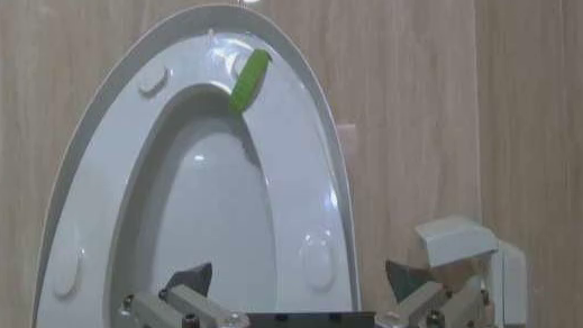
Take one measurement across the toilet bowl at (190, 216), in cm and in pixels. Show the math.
Real size: about 37.1 cm
Opposite edges: (47, 216), (351, 216)
Size in pixels = 351 - 47 = 304 px
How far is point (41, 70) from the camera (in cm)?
79.0
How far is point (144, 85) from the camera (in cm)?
47.5
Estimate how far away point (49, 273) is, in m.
0.428
